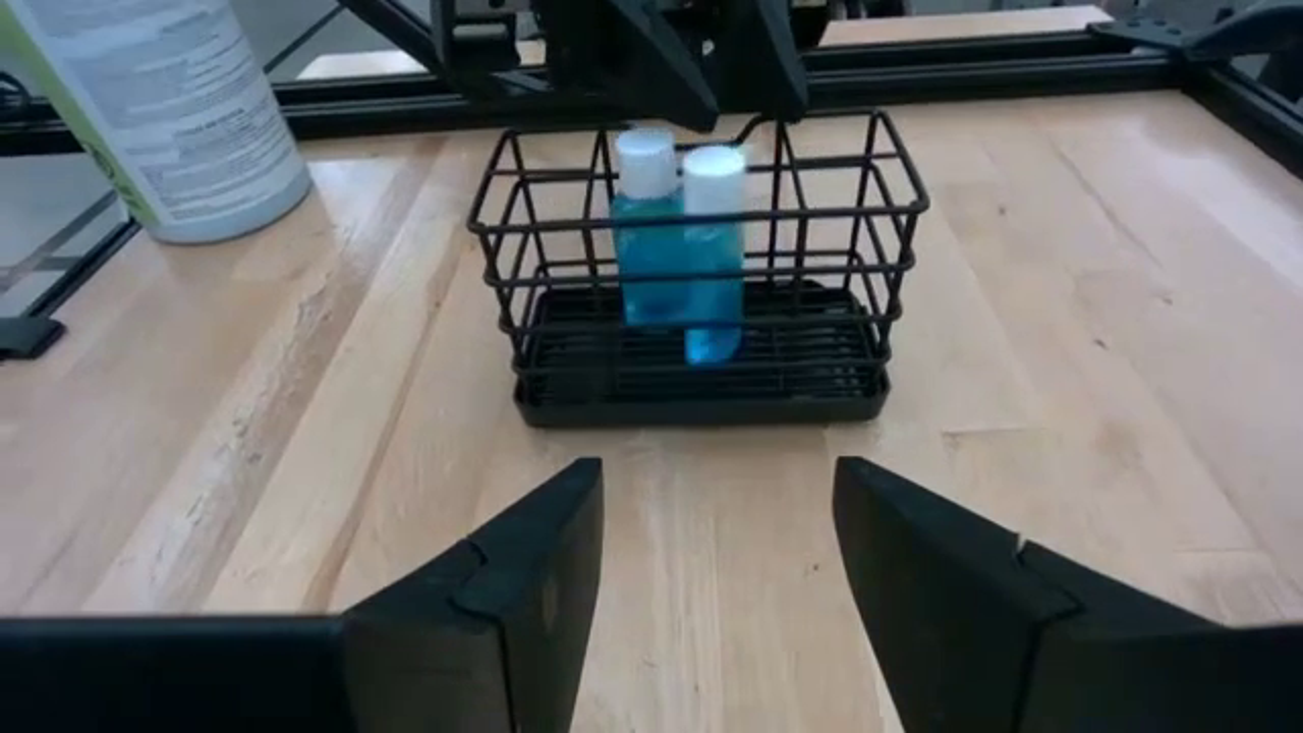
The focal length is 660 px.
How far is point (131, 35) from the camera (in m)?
0.329
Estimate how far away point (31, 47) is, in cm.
32.7
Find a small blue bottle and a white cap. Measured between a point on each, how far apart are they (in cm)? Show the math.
Small blue bottle: pixel (648, 245), depth ≈ 24.0 cm
White cap: pixel (644, 143), depth ≈ 24.1 cm
Offset across the image ≈ 3.8 cm
Depth offset = 24.1 − 24.0 = 0.1 cm
Distance = √(offset across the image² + depth offset²) = √(3.8² + 0.1²) = 3.8 cm
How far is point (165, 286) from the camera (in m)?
0.379
